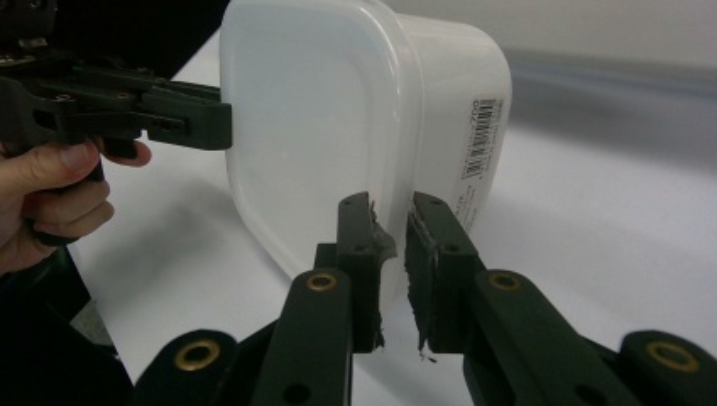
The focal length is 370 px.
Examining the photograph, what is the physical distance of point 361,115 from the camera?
0.383ft

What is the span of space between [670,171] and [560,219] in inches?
1.96

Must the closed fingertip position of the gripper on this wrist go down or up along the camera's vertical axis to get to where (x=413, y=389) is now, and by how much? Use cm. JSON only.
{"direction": "down", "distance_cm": 7.8}

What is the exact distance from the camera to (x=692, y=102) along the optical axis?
0.173 meters

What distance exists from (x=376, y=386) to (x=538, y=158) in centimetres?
14.2

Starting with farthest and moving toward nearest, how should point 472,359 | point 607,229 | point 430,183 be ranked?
point 607,229 → point 430,183 → point 472,359

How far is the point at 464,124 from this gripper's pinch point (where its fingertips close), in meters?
0.042

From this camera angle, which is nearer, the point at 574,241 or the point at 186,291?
the point at 574,241

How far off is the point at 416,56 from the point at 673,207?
13.8 cm

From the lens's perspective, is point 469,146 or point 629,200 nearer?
point 469,146

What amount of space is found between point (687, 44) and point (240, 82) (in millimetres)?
215

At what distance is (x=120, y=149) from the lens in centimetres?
23.1

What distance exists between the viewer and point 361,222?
90 mm

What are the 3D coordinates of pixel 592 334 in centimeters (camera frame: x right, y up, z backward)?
(9.4, -5.3, -14.6)

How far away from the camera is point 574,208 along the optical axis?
6.81 inches

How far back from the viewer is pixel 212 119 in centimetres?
18.2

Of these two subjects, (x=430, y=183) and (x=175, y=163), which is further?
(x=175, y=163)

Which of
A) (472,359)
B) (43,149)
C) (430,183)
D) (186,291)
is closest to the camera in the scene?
(472,359)

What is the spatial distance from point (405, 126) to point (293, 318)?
59 mm

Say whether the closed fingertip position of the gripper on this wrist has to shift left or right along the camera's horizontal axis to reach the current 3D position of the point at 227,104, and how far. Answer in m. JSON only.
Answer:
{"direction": "left", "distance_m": 0.077}

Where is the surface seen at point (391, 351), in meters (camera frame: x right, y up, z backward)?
(0.016, -0.072, -0.177)

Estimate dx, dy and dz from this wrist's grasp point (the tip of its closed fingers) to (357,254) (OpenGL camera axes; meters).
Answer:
(-0.009, -0.004, 0.037)

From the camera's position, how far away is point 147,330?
256 millimetres

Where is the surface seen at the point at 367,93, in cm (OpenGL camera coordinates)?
(0.3, 3.2, -10.9)

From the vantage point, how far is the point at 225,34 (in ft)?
0.612

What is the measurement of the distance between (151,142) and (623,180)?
40.9cm

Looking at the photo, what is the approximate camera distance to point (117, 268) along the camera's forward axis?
12.06 inches
